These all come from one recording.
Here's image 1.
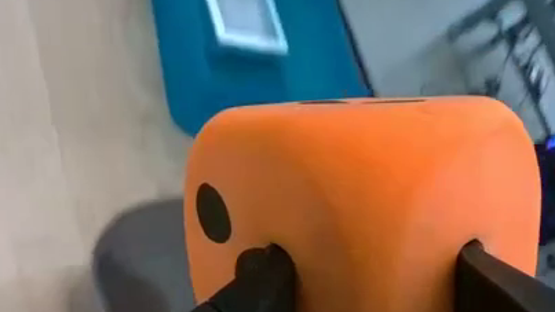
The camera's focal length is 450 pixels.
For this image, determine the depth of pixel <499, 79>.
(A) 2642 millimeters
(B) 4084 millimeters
A
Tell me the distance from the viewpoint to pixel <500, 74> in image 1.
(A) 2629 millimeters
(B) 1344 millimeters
A
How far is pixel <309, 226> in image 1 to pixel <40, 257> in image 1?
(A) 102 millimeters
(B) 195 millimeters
B
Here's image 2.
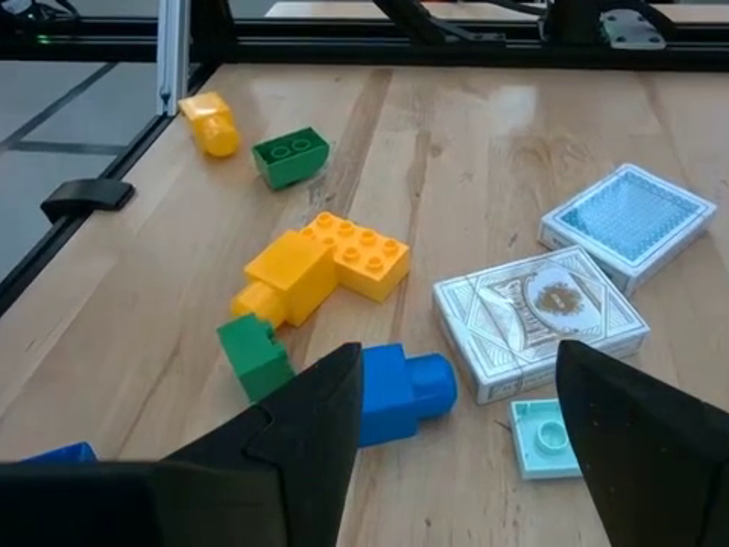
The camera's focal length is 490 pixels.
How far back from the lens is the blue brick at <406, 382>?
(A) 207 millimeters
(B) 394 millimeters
A
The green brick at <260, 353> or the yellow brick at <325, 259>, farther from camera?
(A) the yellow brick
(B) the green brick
A
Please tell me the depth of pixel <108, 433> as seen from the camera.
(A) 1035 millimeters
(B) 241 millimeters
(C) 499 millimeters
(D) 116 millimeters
B
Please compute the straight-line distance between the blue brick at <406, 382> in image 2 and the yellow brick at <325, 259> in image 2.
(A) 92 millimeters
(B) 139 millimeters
A
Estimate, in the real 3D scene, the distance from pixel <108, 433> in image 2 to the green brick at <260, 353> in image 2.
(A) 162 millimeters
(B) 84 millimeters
B
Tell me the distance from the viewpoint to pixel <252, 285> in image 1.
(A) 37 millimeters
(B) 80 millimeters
B
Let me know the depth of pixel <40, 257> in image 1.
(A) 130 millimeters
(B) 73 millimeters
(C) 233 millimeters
C
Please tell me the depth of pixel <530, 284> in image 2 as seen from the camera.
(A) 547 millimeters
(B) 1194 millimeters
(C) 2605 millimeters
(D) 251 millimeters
D
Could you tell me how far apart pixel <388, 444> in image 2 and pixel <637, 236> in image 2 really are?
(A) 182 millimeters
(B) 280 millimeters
A
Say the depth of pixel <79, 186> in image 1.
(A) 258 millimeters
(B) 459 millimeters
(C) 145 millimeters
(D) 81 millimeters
A
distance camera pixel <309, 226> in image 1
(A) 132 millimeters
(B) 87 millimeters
B
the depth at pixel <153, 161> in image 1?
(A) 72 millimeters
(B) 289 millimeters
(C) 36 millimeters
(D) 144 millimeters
B
